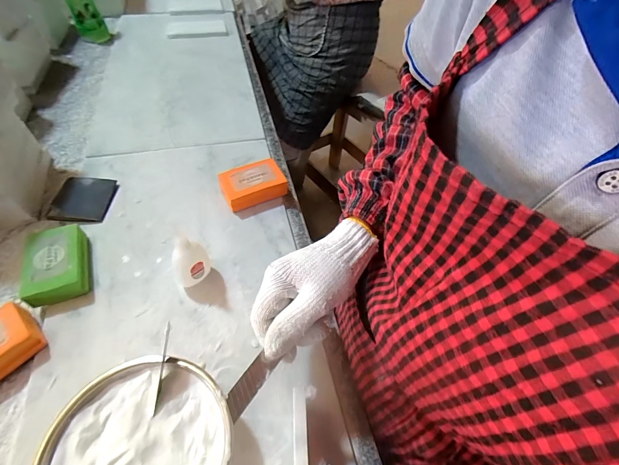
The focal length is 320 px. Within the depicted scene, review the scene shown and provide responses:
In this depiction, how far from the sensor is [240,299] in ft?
1.291

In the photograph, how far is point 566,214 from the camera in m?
0.142

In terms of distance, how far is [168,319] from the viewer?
37.6 cm

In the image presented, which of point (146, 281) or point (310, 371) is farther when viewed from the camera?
point (146, 281)

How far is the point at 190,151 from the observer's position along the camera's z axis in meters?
0.562

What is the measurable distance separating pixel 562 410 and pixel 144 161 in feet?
1.967

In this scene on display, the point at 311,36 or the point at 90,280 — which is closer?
the point at 90,280

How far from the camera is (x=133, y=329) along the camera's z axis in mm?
369

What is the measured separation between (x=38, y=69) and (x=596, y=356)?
3.246ft

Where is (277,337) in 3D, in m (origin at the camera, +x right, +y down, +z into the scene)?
(-0.026, 0.086, 0.260)

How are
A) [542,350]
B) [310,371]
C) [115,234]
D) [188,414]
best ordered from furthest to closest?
[115,234]
[310,371]
[188,414]
[542,350]

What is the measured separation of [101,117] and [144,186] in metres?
0.233

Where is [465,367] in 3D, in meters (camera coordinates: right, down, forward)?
(0.084, 0.072, 0.170)

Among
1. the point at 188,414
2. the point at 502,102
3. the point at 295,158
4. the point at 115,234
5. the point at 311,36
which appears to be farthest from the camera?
the point at 295,158

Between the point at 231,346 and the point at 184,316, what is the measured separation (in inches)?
2.77

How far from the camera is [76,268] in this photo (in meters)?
0.378

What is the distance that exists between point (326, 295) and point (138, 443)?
19.7 cm

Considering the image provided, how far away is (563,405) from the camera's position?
13.1cm

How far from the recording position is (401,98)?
1.119 feet

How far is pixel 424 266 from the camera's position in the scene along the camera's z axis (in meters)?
0.207

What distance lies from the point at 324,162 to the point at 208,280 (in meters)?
1.526

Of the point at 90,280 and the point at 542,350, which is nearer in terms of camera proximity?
the point at 542,350

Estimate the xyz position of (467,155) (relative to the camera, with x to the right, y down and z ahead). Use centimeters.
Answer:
(9.1, -4.4, 18.3)
